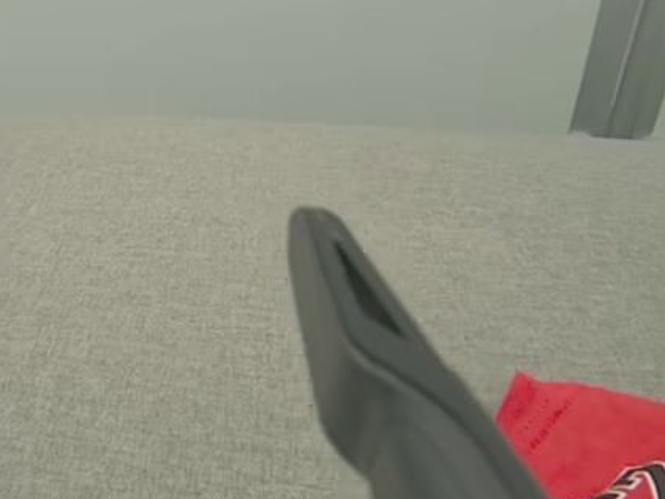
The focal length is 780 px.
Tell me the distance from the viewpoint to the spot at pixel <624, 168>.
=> around 46.7 centimetres
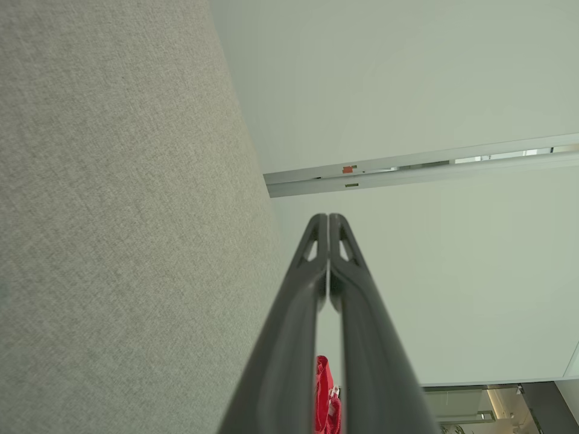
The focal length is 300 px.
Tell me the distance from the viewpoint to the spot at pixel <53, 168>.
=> around 15.1 centimetres
